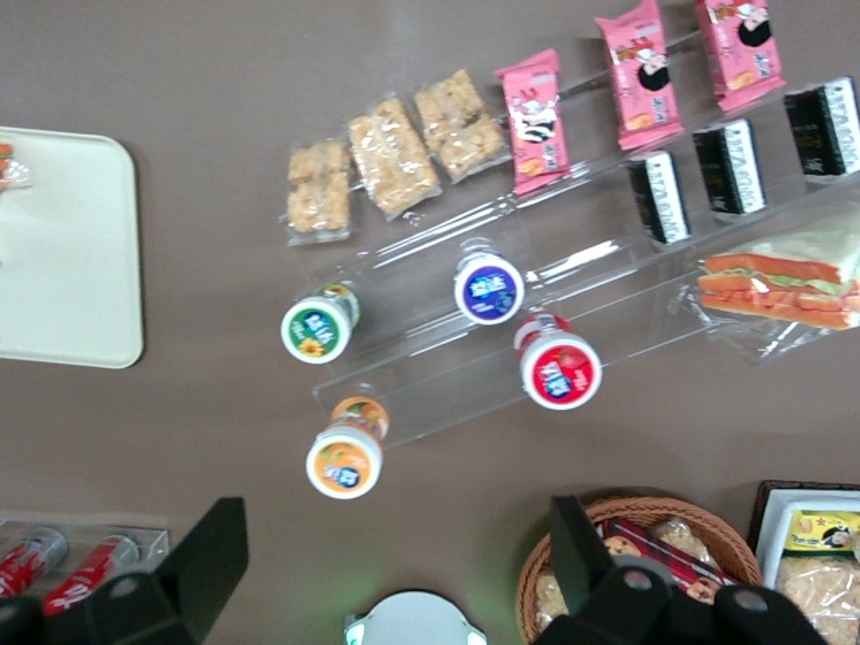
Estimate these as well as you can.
Does the extended centerline of the gripper come within 0.04 meters of the green gum at (316,328)? no
